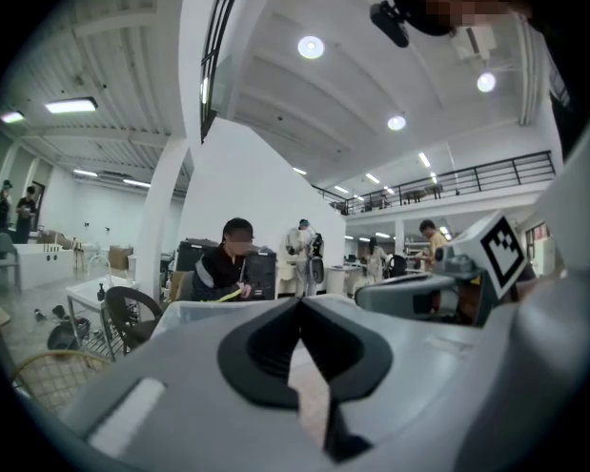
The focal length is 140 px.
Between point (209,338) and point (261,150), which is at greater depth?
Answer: Point (261,150)
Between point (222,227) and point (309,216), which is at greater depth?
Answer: Point (309,216)
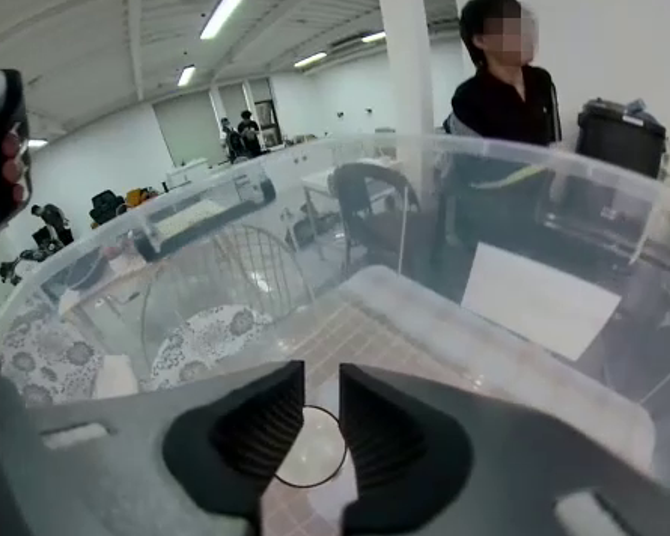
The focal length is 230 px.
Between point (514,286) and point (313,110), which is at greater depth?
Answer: Point (313,110)
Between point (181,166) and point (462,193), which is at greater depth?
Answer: Point (181,166)
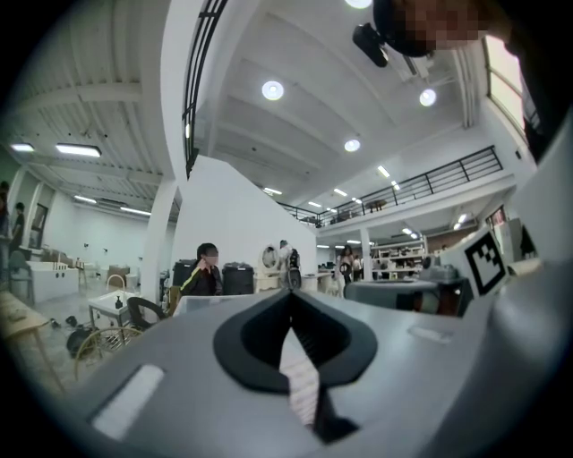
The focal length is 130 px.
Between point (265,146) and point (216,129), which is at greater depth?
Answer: Point (265,146)
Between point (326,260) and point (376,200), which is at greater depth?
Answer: Point (326,260)
